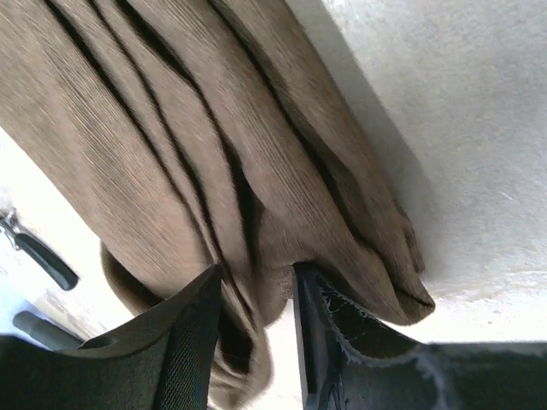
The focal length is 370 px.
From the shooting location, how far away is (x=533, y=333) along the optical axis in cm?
11.8

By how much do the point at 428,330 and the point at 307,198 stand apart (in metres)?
0.079

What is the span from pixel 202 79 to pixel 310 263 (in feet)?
0.225

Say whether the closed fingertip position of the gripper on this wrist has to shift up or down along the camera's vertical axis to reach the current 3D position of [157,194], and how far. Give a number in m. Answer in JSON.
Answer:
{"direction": "up", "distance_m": 0.031}

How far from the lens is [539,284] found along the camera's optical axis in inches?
4.16

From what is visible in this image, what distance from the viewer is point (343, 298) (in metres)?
0.103

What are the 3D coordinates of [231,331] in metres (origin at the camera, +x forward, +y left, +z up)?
(0.164, 0.019, -0.057)

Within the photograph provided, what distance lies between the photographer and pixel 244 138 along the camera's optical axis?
0.357 ft

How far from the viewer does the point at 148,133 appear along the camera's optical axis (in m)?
0.131

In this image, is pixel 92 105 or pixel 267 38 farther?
pixel 92 105

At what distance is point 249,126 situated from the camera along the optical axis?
10.6 cm

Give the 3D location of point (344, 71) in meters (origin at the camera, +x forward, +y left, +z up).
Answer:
(0.095, -0.019, 0.035)

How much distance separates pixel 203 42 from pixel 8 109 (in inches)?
3.98

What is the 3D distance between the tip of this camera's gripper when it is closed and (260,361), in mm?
50

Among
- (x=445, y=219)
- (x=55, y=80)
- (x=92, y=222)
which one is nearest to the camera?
(x=445, y=219)

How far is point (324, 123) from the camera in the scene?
100 millimetres

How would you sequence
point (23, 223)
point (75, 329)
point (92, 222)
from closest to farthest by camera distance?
point (92, 222) → point (23, 223) → point (75, 329)

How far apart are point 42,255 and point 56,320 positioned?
205 millimetres

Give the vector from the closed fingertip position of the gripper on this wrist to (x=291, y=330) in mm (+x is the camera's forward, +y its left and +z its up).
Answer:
(44, -13, -40)

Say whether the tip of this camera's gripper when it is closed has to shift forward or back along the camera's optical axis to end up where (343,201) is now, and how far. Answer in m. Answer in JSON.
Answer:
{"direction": "back", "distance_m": 0.035}

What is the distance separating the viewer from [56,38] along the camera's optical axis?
0.121 metres

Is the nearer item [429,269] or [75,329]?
[429,269]

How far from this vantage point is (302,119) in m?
0.103

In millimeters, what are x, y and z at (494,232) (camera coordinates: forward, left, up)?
(103, -63, -8)

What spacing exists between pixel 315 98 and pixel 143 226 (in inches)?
3.84

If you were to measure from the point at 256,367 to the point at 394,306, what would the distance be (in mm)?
81

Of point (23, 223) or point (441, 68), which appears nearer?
point (441, 68)
